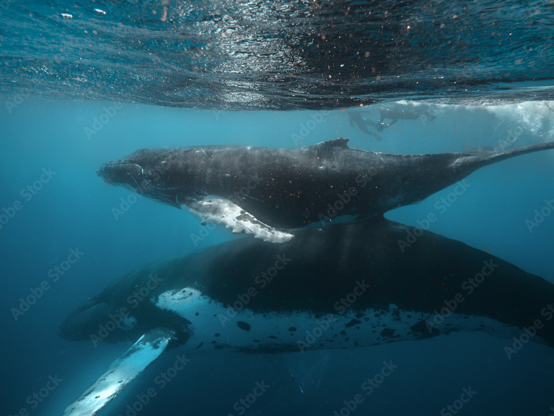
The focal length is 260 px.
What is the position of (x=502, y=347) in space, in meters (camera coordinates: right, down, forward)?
(12.71, 7.82, 14.43)

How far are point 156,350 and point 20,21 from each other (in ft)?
31.5

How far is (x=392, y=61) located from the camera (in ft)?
20.6

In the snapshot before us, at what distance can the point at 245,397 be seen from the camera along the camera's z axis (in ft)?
30.1

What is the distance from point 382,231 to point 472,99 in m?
8.64

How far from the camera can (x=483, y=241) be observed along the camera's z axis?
36.4m

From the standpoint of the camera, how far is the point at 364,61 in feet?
20.9

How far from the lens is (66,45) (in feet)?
29.2

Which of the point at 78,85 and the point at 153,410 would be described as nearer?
the point at 153,410

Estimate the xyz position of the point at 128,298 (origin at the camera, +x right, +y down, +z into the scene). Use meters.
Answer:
(-4.38, 2.67, 7.91)

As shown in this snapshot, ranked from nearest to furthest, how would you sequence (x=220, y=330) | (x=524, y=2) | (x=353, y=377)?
(x=524, y=2) → (x=220, y=330) → (x=353, y=377)

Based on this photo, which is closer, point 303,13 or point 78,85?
point 303,13

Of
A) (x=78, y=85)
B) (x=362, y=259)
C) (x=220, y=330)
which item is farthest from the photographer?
(x=78, y=85)

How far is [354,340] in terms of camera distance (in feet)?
21.1

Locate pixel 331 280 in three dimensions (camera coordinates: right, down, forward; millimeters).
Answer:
(1203, 1607, 5761)

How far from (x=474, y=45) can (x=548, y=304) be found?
536cm

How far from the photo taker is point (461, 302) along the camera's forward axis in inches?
213

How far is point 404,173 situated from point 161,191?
18.8 ft

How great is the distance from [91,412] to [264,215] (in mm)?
5071

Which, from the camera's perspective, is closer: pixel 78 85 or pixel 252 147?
pixel 252 147

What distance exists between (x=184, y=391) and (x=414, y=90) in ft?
42.7

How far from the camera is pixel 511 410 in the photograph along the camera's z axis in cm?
998

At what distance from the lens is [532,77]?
699cm
